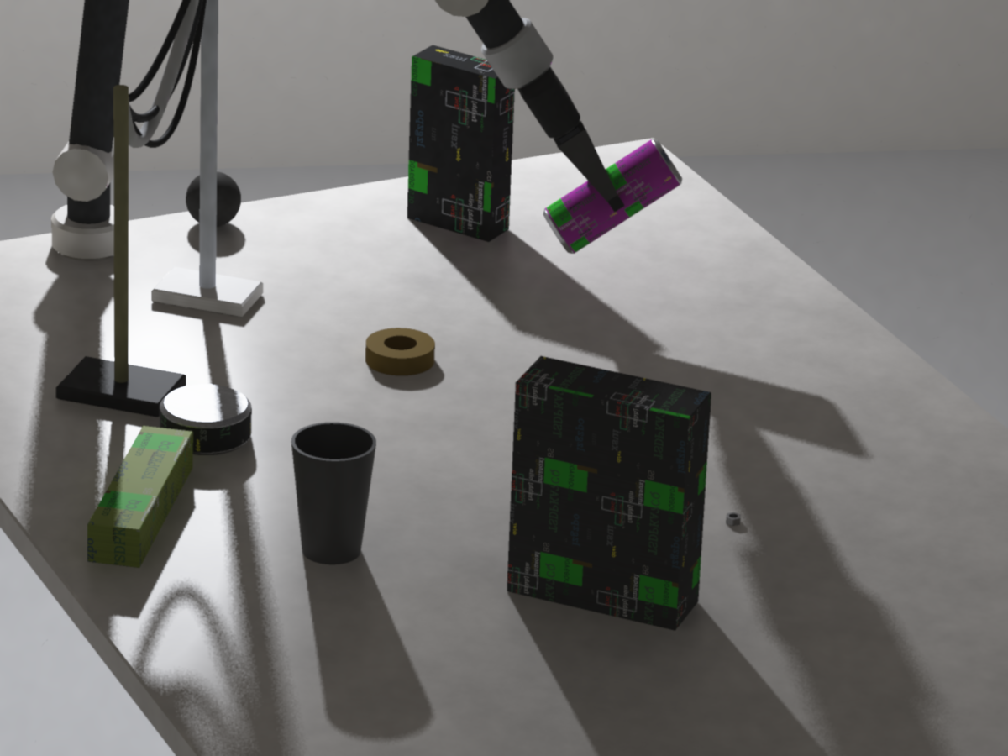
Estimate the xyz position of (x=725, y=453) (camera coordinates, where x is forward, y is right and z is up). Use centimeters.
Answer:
(422.7, 20.6, -7.0)

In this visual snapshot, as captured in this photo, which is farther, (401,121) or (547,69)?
(401,121)

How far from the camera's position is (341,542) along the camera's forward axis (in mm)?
3995

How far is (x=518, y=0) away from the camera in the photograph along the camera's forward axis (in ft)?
23.04

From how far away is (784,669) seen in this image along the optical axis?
152.34 inches

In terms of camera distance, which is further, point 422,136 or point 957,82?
point 957,82

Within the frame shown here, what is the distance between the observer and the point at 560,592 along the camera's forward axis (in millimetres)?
3952

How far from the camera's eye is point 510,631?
3912mm

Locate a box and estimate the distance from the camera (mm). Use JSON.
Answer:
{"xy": [459, 144], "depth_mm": 4601}

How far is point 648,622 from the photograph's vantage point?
154.70 inches

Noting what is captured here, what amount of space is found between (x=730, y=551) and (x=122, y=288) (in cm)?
63.3

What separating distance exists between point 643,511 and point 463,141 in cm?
81.1

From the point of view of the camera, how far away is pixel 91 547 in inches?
156.96

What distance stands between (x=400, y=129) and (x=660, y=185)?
2687 millimetres

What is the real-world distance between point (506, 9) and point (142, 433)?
56.0cm

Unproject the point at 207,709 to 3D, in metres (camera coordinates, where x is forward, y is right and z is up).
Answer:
(3.775, -0.246, -0.276)

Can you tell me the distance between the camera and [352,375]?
4343 mm

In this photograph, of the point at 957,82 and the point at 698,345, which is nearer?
the point at 698,345
